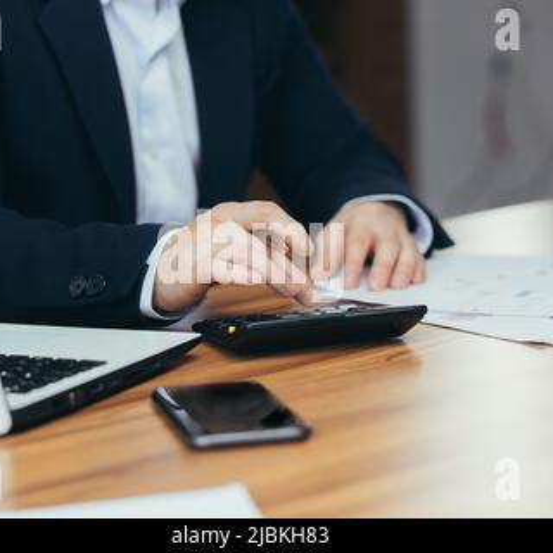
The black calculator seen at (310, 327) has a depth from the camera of 1.44 m.
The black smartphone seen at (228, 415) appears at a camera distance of 1.25 m.
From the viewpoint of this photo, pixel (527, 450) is 1.20 m away.
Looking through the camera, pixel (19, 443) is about 1.24 m away.
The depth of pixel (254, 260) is 1.48 m.
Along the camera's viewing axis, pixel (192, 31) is 2.04 m out.
